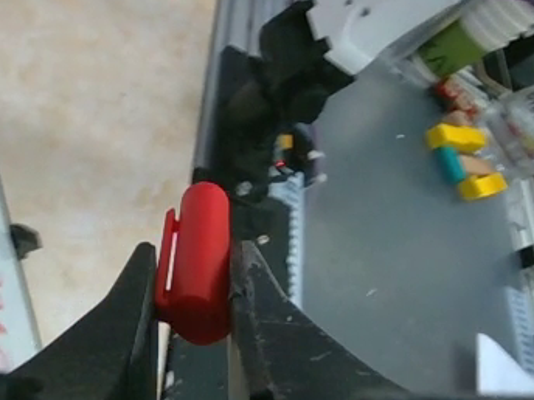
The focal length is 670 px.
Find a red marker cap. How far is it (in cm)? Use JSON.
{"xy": [202, 261], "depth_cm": 12.8}
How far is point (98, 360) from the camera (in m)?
0.082
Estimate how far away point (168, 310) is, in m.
0.119
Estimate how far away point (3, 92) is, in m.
0.554
